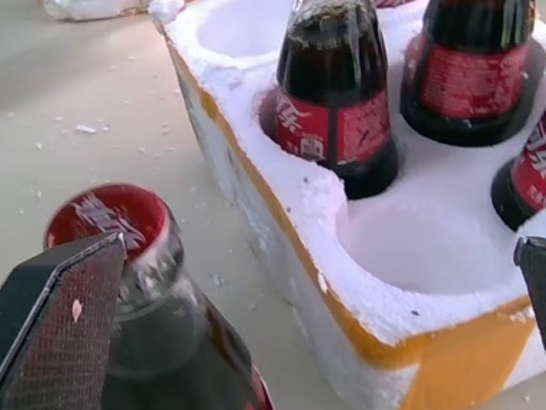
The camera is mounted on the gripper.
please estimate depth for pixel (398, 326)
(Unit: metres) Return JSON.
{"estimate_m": 0.177}
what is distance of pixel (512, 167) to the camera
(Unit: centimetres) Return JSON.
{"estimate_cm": 24.5}
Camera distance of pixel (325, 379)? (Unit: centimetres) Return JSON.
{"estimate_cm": 26.9}
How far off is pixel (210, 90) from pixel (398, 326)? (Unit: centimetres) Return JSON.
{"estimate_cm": 14.9}
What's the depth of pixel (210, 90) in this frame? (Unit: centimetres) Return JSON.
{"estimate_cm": 27.1}
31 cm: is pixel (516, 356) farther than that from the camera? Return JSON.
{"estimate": false}
